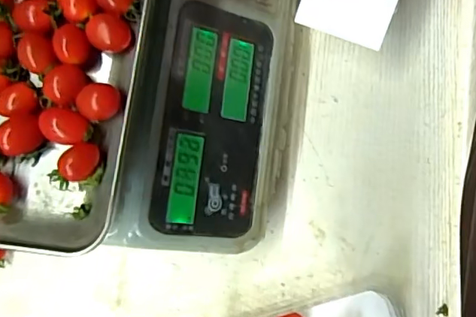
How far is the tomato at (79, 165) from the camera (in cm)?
31.2
